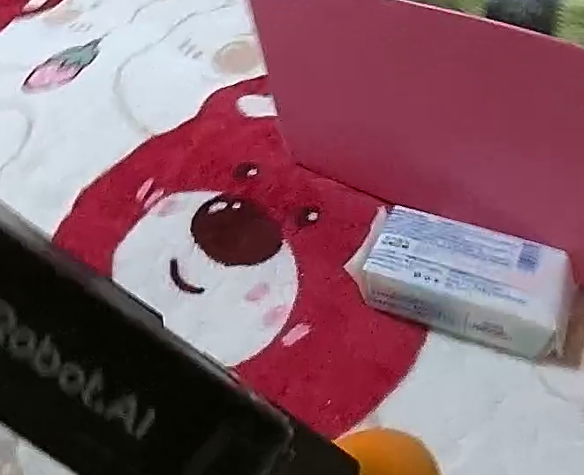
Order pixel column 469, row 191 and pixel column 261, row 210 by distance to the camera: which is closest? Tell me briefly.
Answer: Going with pixel column 469, row 191.
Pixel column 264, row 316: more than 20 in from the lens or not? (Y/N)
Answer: N.
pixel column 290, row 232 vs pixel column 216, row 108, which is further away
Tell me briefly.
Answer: Looks like pixel column 216, row 108.
